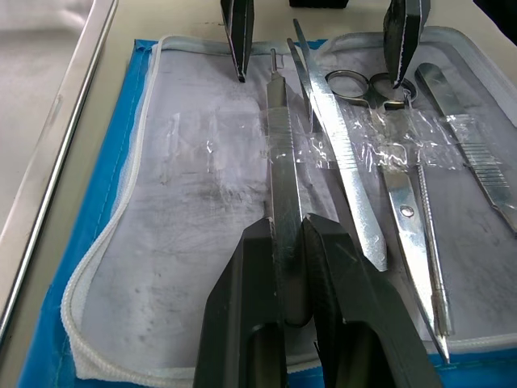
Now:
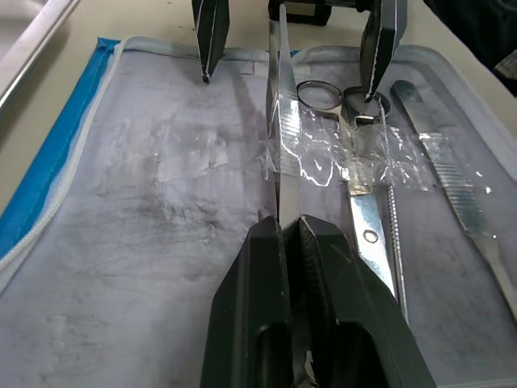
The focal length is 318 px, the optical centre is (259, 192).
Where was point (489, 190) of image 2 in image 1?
[514, 166]
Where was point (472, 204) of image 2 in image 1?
[499, 181]
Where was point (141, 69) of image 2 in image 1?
[181, 65]
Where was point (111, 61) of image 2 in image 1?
[151, 61]
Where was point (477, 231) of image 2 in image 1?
[505, 205]
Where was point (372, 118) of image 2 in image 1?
[402, 103]
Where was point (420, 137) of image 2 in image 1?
[447, 120]
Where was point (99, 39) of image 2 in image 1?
[136, 40]
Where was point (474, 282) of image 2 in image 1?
[506, 249]
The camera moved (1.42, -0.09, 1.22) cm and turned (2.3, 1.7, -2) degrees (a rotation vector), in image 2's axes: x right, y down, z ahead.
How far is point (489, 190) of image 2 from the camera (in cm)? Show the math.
Match in image 1: (514, 166)
Lens distortion: too large to triangulate
Depth by eye ≈ 11.4 cm
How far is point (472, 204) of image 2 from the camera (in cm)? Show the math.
Match in image 1: (499, 181)
Lens distortion: too large to triangulate
Depth by eye ≈ 11.0 cm
